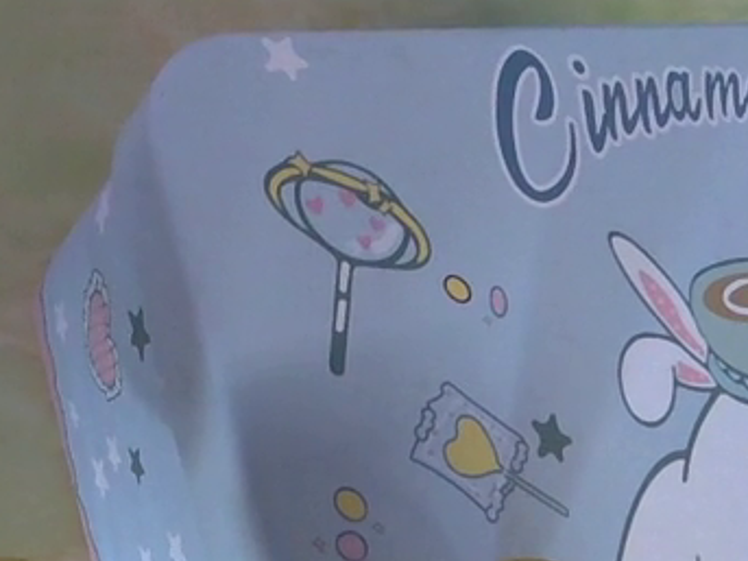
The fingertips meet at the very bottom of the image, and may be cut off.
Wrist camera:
To aim straight at the pale-blue cartoon tin seen at <605, 326>, how far up or down in the end effector's frame should the gripper travel, in m? A rough figure will do. I'd say 0.01 m up.
how much further forward from the fingertips to the pale-blue cartoon tin seen at <605, 326>
(Unit: m) A rough figure will do. Around 0.03 m forward.
Give me the side offset to the pale-blue cartoon tin seen at <605, 326>, measured from the fingertips. (Unit: m) A rough figure will do. Estimate: 0.05 m right.
